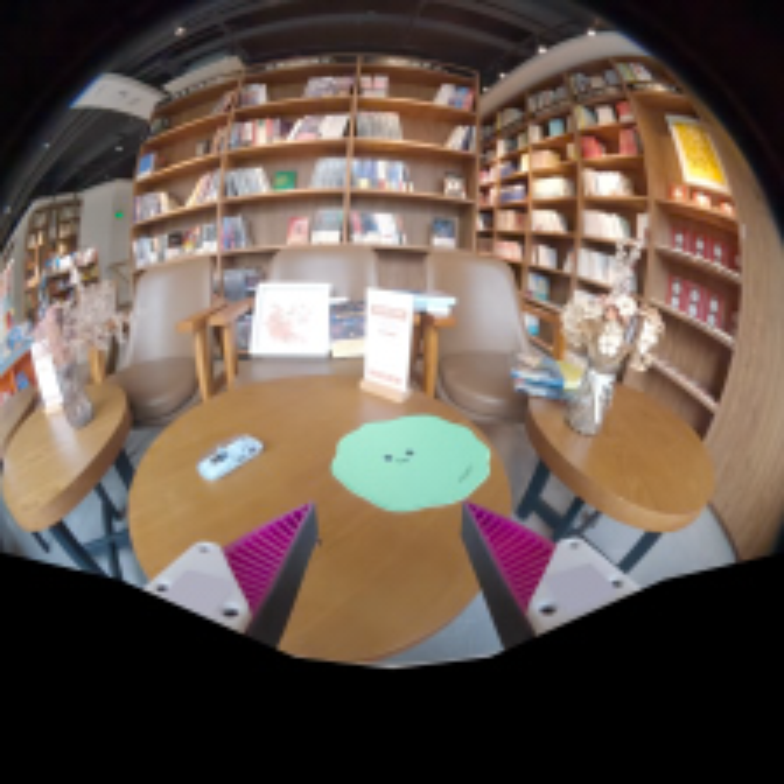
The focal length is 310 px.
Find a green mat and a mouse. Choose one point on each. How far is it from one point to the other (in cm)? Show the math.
Green mat: pixel (411, 460), depth ≈ 46.4 cm
Mouse: pixel (232, 456), depth ≈ 41.1 cm
Gap across the image ≈ 27.0 cm
Depth gap = 46.4 − 41.1 = 5.3 cm
Total distance = √(gap across the image² + depth gap²) = √(27.0² + 5.3²) = 27.5 cm
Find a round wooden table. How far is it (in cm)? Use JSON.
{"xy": [351, 526], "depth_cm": 34.5}
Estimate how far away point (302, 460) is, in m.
0.447
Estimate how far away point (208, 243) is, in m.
1.667
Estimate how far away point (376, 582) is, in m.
0.278
